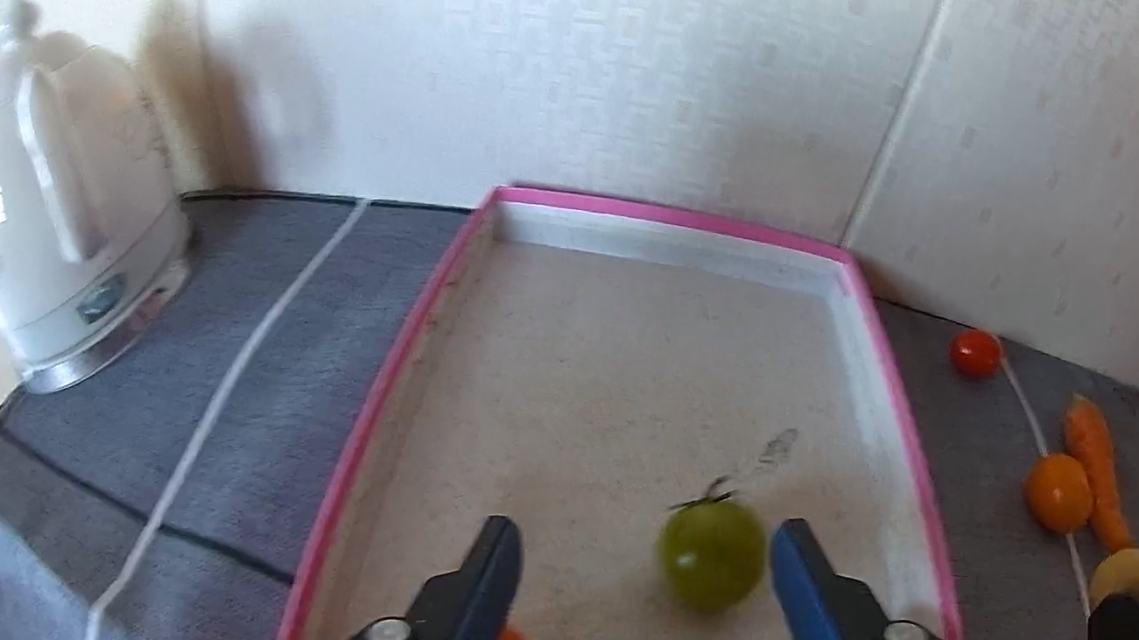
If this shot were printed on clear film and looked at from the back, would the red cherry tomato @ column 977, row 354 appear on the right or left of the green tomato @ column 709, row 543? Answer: left
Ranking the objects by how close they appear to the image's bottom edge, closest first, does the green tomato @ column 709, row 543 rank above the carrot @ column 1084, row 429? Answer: yes
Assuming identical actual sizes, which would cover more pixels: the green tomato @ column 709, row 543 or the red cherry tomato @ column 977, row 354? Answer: the green tomato
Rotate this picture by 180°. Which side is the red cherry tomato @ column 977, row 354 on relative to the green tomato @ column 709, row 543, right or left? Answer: left
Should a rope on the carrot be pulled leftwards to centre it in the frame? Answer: yes
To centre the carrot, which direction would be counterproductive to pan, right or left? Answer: left
